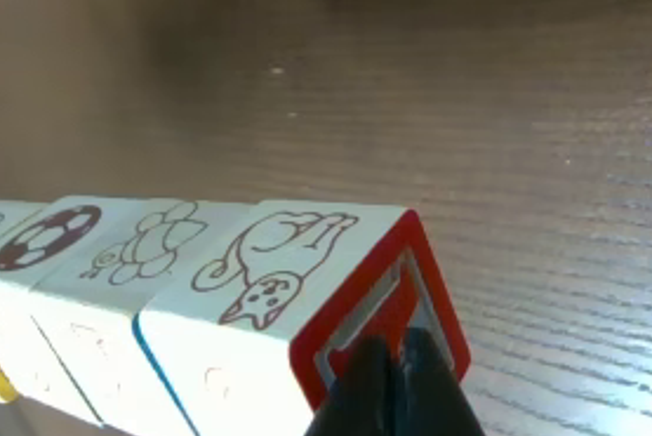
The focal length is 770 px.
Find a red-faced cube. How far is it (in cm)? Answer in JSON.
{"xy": [316, 279], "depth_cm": 10.0}
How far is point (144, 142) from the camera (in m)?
0.331
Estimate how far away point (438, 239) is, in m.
0.234
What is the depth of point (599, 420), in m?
0.201
